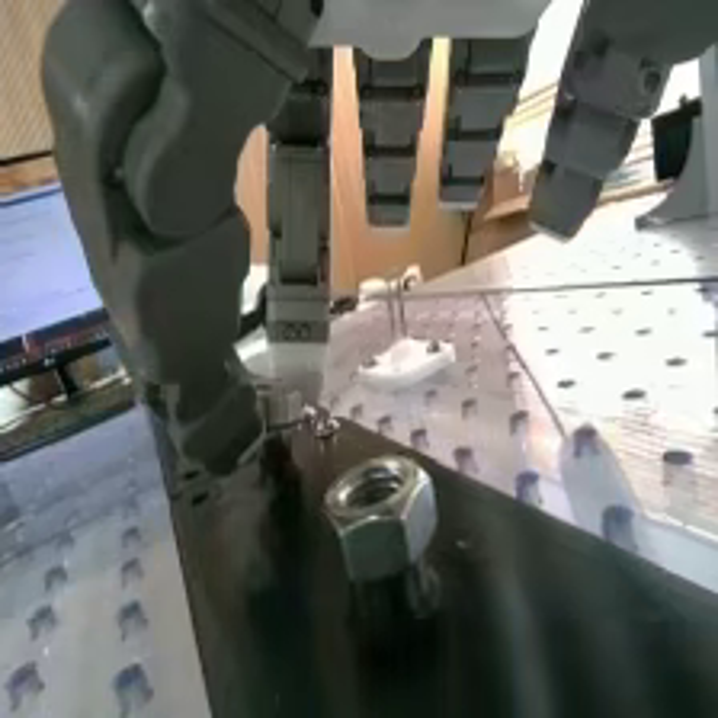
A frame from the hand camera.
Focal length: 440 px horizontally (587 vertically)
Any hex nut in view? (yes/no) yes
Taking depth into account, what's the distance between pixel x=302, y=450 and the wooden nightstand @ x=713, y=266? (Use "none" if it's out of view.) none
